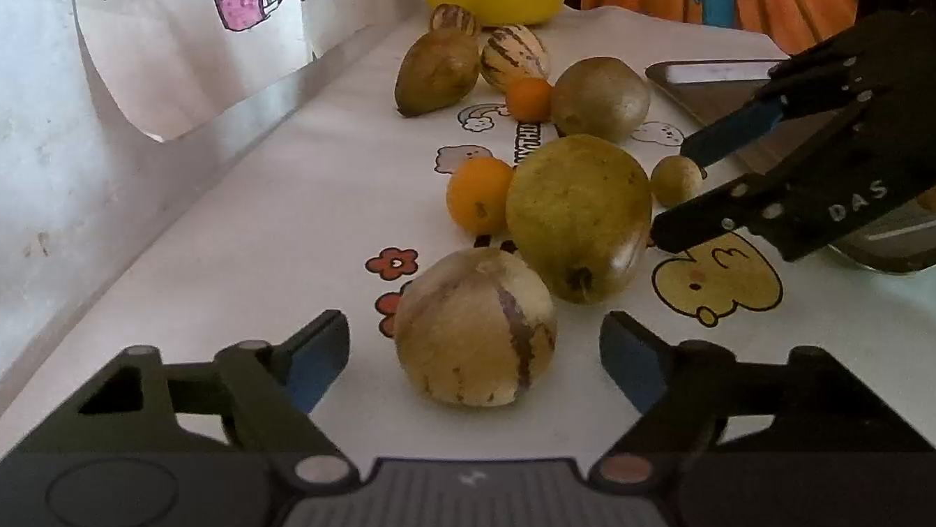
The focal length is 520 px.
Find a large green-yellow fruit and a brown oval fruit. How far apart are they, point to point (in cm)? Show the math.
Large green-yellow fruit: at (579, 199), depth ~ 16.6 cm
Brown oval fruit: at (475, 319), depth ~ 13.0 cm
Difference across the image ~ 4.6 cm
Depth difference = 16.6 - 13.0 = 3.6 cm
Total distance = sqrt(difference across the image**2 + depth difference**2) = sqrt(4.6**2 + 3.6**2) = 5.8 cm
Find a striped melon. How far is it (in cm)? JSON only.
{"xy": [513, 54], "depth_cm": 35.7}
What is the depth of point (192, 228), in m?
0.224
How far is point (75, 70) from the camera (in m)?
0.162
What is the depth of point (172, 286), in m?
0.187
